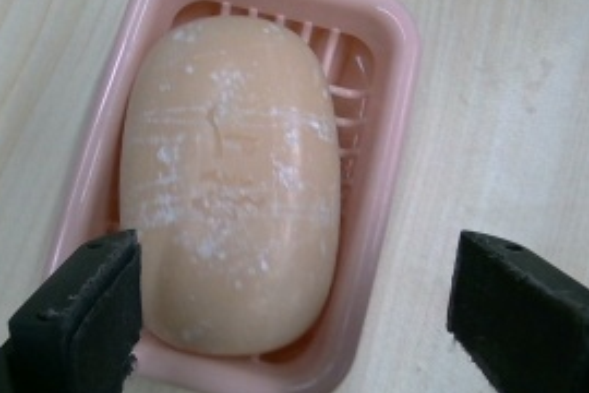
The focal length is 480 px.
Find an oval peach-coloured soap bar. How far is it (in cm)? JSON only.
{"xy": [230, 147], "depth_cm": 11.6}
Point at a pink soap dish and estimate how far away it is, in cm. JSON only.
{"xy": [352, 22], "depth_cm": 13.9}
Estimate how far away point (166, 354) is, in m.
0.124
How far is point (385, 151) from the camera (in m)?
0.130
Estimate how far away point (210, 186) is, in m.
0.115
